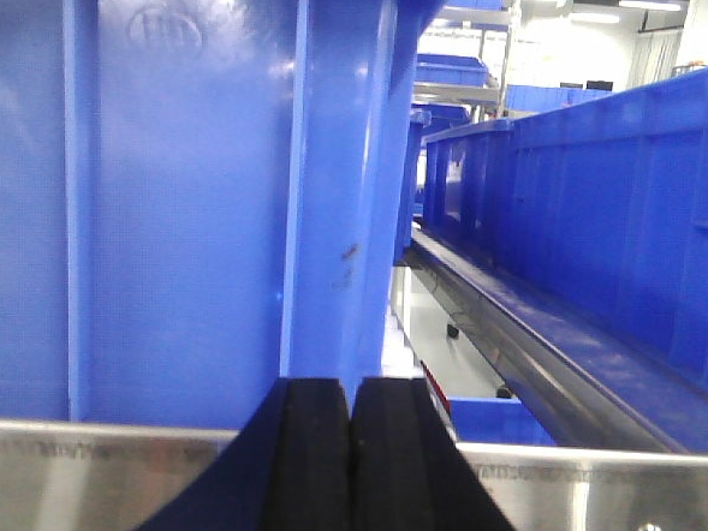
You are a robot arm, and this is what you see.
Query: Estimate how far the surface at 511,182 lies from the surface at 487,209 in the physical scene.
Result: ~69 mm
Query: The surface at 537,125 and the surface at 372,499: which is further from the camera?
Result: The surface at 537,125
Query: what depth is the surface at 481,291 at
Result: ~489 mm
